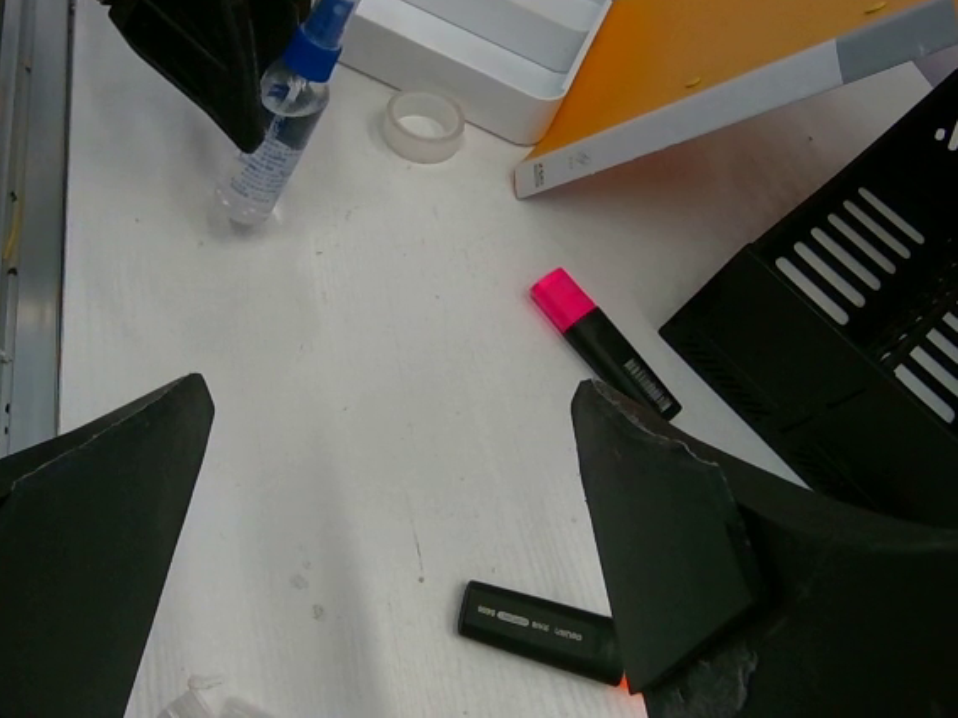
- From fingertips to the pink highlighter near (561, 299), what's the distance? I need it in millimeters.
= 245
